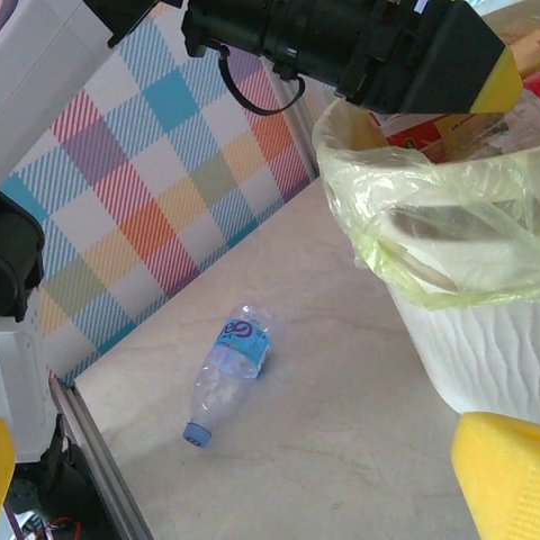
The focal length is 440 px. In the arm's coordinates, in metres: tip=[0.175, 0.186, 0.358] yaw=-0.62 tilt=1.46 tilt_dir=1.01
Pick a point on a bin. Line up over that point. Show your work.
Bin: pixel (500, 349)
Going straight down, the gripper lands: below the picture
Offset right in the picture ≈ 0.116 m
Offset up in the picture ≈ 0.174 m
Picture right, in the arm's axes = (cos(yaw), sin(yaw)) = (cos(-0.62), sin(-0.62)) = (0.814, -0.581)
Picture up, in the arm's axes = (-sin(yaw), cos(yaw)) = (0.581, 0.814)
Move = offset right * picture right + offset up * picture up = 0.116 * (0.814, -0.581) + 0.174 * (0.581, 0.814) = (0.196, 0.074) m
Target = tip + move = (0.175, 0.186) + (0.196, 0.074) = (0.371, 0.260) m
Length of the move = sqrt(0.196^2 + 0.074^2) = 0.210 m
Lined up to begin with (within 0.02 m)? 0.210 >= 0.02, so no
